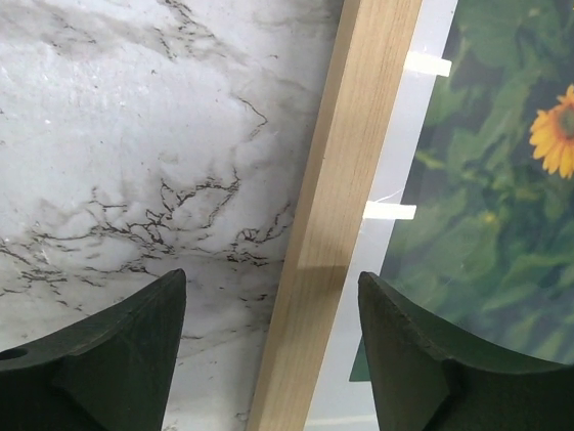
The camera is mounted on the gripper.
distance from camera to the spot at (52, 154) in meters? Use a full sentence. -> Along the camera's viewing axis, the spot at (52, 154) is 0.143m out.
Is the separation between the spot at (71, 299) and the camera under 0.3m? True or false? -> true
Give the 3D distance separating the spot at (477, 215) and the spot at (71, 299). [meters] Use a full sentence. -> The actual distance between the spot at (477, 215) and the spot at (71, 299) is close to 0.177m.
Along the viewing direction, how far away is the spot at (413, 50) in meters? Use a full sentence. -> The picture puts the spot at (413, 50) at a depth of 0.155m.
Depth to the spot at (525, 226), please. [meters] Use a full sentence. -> The z-distance from the camera to the spot at (525, 226) is 0.191m.
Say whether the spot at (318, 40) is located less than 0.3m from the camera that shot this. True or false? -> true
